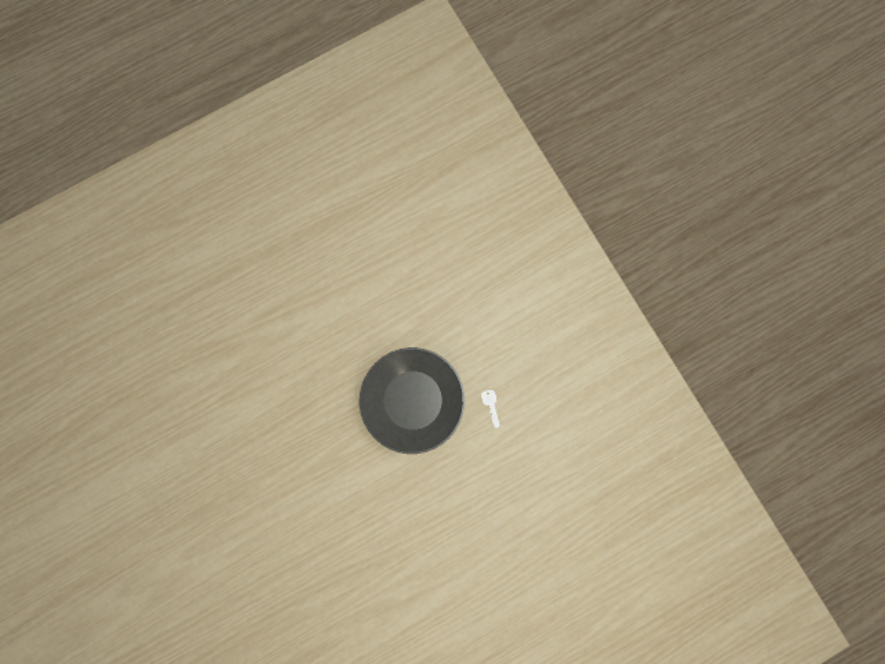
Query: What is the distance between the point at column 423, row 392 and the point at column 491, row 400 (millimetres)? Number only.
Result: 95
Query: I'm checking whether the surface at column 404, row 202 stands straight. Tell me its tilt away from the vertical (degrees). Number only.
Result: 90
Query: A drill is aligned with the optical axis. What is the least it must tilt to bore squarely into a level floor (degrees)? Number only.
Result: 7
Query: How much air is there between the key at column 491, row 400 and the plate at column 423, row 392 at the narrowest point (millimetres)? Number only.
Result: 31
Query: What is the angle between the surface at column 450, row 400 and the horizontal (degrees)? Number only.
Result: 32
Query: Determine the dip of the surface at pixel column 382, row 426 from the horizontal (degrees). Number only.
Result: 33
